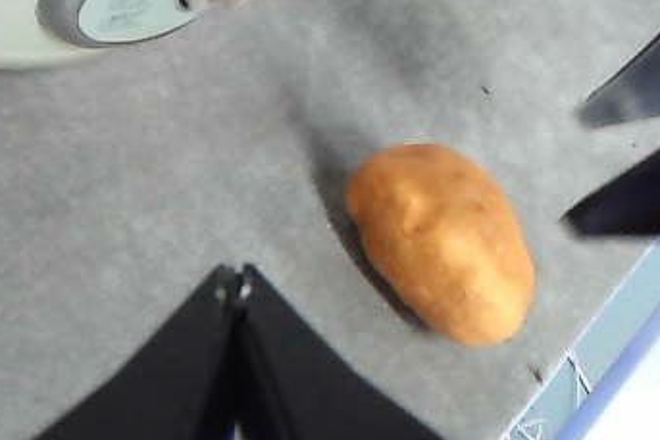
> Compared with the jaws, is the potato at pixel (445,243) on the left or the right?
Right!
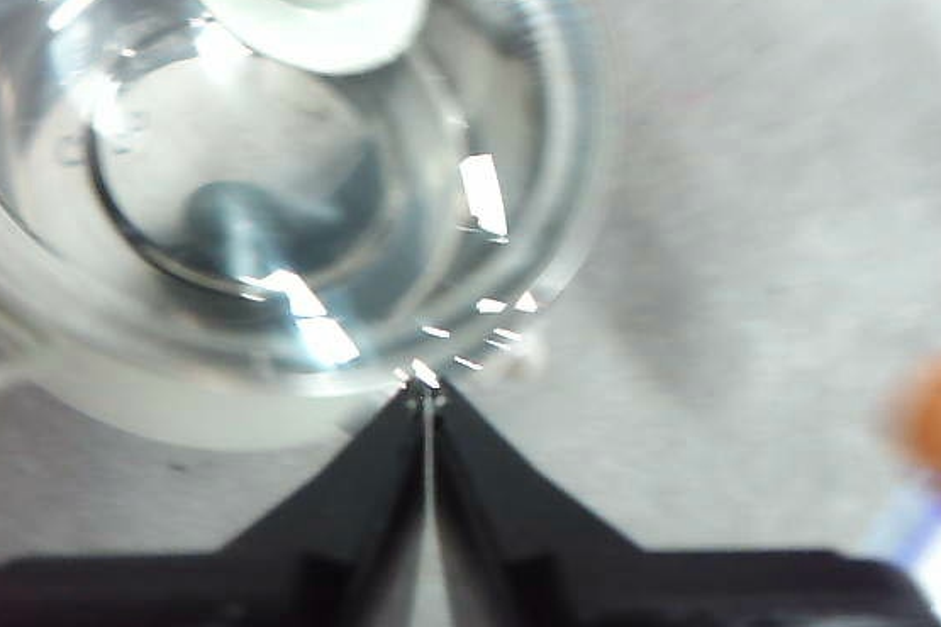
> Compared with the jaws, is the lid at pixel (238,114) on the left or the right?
Left!
